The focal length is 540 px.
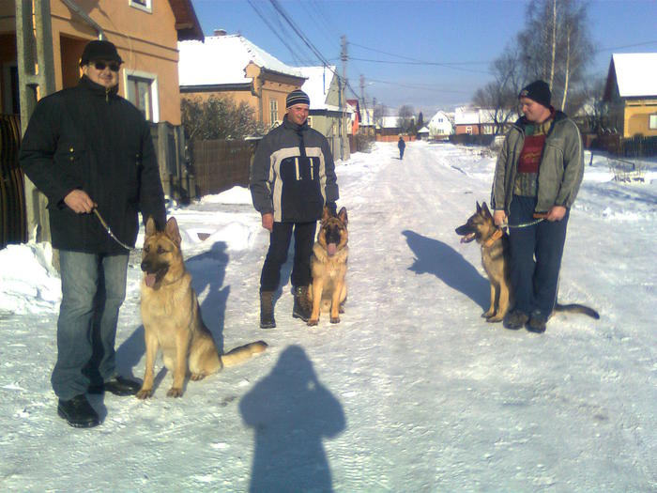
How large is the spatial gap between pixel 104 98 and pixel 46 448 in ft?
6.87

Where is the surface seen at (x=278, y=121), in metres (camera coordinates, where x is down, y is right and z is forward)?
(-6.75, -2.72, 29.28)

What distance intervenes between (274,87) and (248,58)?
2.11 meters

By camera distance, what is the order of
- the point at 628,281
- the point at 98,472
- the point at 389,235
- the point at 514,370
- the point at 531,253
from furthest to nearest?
the point at 389,235 > the point at 628,281 > the point at 531,253 > the point at 514,370 > the point at 98,472

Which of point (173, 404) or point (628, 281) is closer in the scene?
point (173, 404)

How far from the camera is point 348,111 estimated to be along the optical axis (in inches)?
2272

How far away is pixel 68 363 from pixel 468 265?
5.46 m

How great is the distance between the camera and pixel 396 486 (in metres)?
2.68

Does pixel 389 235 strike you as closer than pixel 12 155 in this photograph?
No

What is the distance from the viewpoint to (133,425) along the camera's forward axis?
329 centimetres

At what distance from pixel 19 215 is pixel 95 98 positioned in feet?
15.8

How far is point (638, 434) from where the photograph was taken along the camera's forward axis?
3092mm

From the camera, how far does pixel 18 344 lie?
4.46 meters

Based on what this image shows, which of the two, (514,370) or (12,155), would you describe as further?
(12,155)

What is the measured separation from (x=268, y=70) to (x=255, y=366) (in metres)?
27.0

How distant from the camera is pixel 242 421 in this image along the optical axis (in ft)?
10.9

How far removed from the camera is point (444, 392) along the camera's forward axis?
369 centimetres

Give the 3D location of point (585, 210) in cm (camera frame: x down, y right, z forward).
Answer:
(-79, 571, 1203)

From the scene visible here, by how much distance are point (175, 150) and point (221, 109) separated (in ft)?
20.9

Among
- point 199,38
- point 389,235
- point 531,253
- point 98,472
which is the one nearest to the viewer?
point 98,472

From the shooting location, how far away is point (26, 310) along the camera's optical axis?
5.24 m

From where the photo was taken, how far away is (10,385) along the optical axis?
12.3ft

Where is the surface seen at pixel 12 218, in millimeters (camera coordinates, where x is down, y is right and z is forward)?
(-373, -4180, 7164)
